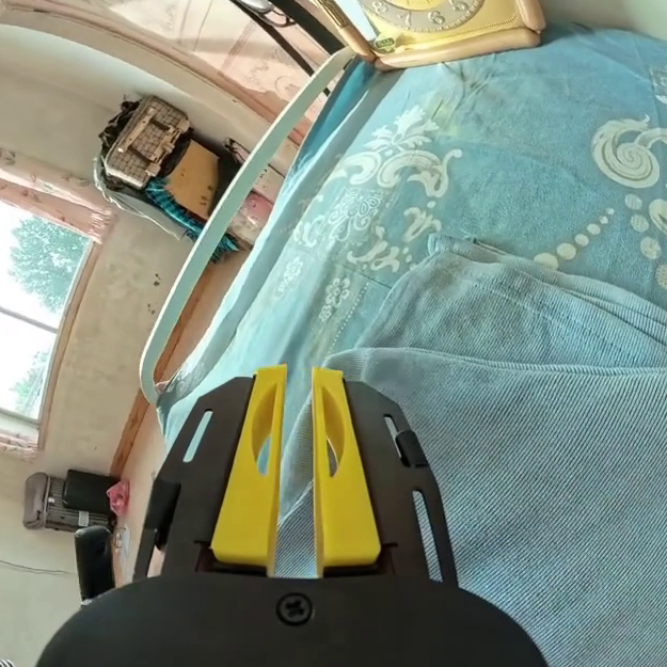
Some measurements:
Tell me the distance from the camera to point (63, 444). Reply in plain English.
Point (63, 444) sits about 7.2ft away.
Can you tell me which is farther away, point (137, 191) or point (203, 522)? Reply in plain English.
The more distant is point (137, 191).
What depth would a depth sensor at the camera report for point (172, 272)? Reply in plain English.
Somewhere near 7.6ft.
I'd like the distance from the camera to point (195, 176). Reply in plain English.
Its depth is about 5.3ft.
What's the as-the-crow-flies distance from point (63, 444) to point (504, 397)? Reply in plain English.
Approximately 12.3ft.
How distant is point (195, 176) from point (137, 191)? Reply in plain English.
Best guess: 1.3ft.
If I drew a straight line from point (172, 272) to point (174, 555), how long would it be? Reply in plain English.
About 8.9ft apart.
